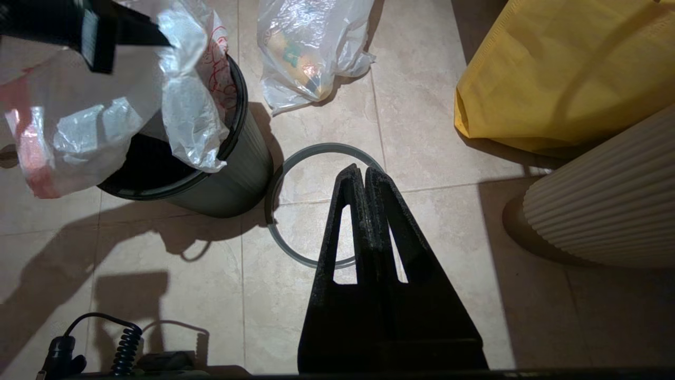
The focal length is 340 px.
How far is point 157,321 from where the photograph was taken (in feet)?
2.10

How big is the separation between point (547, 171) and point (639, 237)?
30.8 cm

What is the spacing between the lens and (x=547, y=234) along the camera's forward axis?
534 millimetres

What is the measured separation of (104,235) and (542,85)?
0.85 meters

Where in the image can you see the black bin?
(231, 158)

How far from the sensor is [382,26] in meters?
0.77

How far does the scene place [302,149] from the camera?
712 mm

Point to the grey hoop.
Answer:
(279, 211)

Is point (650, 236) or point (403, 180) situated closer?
point (650, 236)

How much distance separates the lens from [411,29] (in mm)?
768

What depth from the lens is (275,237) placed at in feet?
2.19

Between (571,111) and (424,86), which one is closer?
(571,111)

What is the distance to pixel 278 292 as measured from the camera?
64.1 centimetres

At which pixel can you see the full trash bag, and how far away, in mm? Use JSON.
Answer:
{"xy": [305, 48], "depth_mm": 697}

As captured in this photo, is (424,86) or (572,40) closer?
(572,40)

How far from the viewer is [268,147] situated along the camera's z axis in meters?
0.72

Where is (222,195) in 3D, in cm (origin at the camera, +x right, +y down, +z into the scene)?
(-18.3, 0.6, 53.1)

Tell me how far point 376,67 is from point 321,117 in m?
0.17

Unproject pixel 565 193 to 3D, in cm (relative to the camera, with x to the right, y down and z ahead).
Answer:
(30.9, 0.3, 46.2)

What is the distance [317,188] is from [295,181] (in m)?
0.05
